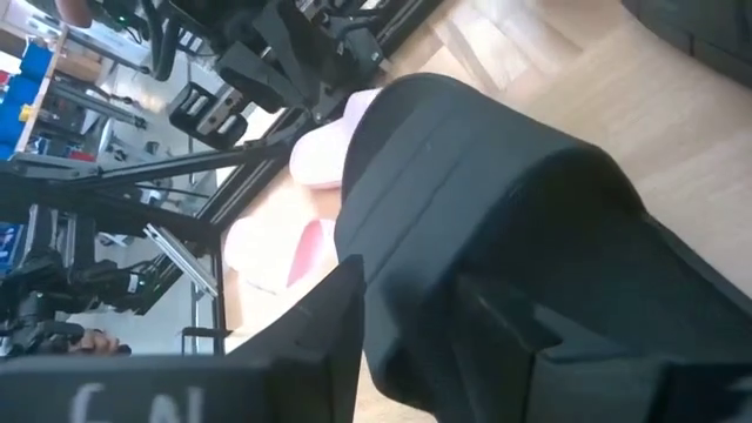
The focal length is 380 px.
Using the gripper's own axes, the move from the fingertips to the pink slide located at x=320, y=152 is 0.075 metres left, 0.038 metres down and 0.346 metres forward.
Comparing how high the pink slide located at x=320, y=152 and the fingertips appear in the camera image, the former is higher.
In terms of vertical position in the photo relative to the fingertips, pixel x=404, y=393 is further down.
